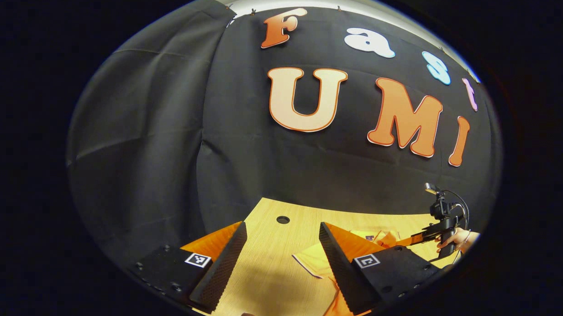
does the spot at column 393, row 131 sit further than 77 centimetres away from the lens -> no
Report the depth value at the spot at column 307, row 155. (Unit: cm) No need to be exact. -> 60 centimetres
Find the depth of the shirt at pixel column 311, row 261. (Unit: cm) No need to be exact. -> 32 centimetres
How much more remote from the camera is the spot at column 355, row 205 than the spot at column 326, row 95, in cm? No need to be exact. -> 10 centimetres
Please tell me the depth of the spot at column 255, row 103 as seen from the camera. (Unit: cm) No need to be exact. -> 60 centimetres
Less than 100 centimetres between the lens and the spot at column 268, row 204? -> yes
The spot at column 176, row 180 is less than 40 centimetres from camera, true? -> no
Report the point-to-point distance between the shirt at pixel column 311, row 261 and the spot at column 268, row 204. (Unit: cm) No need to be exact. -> 36 centimetres
